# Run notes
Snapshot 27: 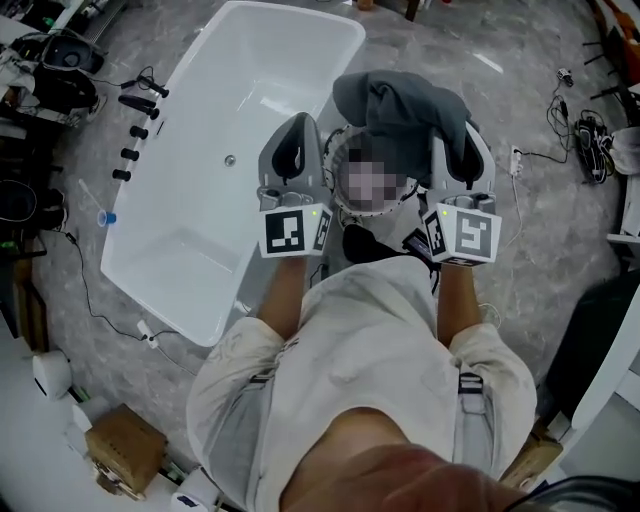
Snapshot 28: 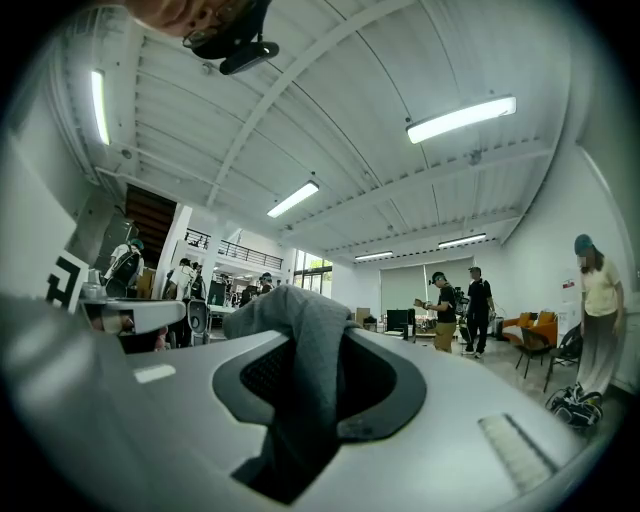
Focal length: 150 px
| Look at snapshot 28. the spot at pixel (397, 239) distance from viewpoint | 11.8 feet. |
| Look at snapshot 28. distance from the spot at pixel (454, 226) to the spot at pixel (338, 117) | 10.6 feet. |
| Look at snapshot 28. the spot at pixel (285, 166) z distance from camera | 6.2 feet. |
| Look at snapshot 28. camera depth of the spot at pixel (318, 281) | 17.6 feet. |
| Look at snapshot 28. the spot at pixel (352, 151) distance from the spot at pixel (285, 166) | 3.0 feet. |
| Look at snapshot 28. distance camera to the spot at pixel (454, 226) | 8.9 feet. |
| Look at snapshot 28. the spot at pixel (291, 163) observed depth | 6.1 feet. |
